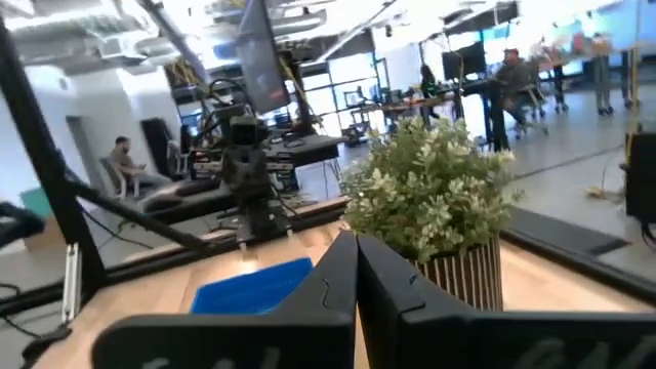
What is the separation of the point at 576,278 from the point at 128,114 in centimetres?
527.0

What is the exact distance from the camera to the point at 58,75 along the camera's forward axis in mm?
4256

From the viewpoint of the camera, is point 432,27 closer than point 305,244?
No

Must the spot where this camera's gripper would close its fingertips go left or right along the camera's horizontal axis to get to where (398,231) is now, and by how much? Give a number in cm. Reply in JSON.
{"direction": "right", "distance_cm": 5.4}

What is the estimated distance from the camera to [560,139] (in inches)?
152.93

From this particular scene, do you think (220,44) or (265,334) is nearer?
(265,334)

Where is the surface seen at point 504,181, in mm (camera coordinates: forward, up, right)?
(305, 5, 165)

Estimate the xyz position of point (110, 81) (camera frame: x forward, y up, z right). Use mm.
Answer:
(4440, 1419, -2895)

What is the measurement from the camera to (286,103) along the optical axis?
104.2 cm

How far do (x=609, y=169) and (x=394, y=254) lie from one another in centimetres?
373.3

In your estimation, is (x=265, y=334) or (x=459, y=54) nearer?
(x=265, y=334)

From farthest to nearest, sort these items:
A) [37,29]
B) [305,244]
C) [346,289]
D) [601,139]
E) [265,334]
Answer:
[37,29] > [601,139] > [305,244] > [346,289] > [265,334]

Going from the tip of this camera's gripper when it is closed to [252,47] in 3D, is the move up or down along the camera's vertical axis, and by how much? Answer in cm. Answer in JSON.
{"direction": "up", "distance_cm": 51.0}

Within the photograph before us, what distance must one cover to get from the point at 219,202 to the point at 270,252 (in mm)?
451

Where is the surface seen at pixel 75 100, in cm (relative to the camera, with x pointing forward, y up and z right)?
(437.5, 114.1, -331.8)

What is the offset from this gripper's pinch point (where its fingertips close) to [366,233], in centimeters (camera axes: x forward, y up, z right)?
(21.1, -2.6, 2.9)

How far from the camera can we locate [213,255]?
729 millimetres

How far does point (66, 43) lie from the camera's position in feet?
13.80

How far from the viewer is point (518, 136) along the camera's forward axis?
4291mm

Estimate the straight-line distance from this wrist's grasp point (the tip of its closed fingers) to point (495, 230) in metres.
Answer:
0.23

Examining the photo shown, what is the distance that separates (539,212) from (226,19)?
3.97 m

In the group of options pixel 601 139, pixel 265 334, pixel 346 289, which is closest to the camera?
pixel 265 334

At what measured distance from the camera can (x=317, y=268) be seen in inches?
3.06

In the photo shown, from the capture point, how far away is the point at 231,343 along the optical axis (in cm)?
3.6

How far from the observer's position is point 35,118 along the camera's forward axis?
0.61 meters

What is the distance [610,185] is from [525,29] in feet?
7.79

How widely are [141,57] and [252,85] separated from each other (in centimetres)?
410.2
